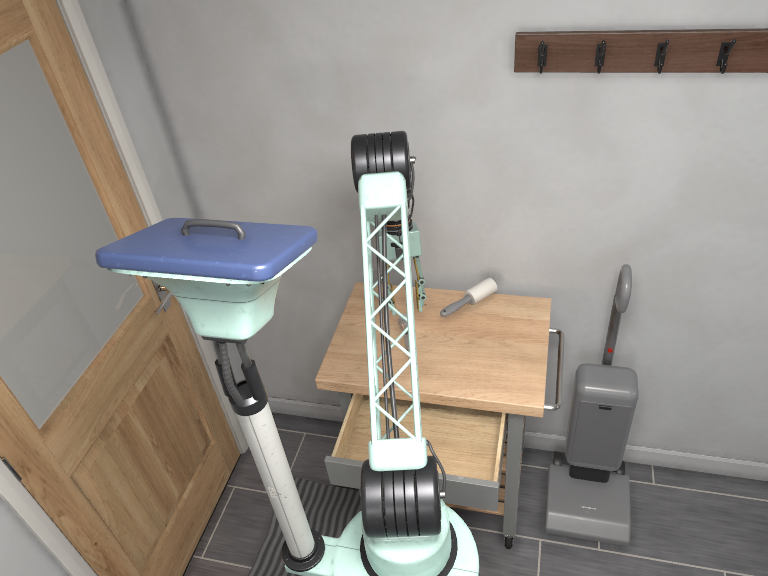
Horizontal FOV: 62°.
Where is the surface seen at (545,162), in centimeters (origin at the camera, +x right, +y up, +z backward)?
(46.3, 36.0, -183.1)

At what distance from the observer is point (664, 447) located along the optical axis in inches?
98.55

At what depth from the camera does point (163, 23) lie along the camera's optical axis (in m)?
1.832

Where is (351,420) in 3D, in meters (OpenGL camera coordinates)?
(-0.098, -0.399, -1.921)

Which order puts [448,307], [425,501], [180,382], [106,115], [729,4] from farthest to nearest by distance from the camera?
[180,382]
[448,307]
[106,115]
[729,4]
[425,501]

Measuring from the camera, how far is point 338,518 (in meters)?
2.517

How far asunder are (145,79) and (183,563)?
68.19 inches

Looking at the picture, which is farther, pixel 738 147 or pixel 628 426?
pixel 628 426

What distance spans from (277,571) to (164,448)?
2.095 ft

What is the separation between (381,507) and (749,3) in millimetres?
1371

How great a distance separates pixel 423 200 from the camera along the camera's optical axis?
79.37 inches

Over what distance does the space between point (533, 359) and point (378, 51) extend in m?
0.982

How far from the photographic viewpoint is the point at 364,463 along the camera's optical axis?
3.826 feet

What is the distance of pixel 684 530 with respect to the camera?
2352mm

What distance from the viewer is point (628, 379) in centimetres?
207.7

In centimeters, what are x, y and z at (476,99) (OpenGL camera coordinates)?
(25.5, 51.9, -175.7)

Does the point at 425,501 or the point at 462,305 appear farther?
the point at 462,305

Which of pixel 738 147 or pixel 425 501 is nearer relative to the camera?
pixel 425 501

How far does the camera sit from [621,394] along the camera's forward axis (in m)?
2.052

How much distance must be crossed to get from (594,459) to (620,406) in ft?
1.039

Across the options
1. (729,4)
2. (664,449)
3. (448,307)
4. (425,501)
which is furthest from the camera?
(664,449)

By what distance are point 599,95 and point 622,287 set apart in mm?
535

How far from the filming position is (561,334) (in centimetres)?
205.3
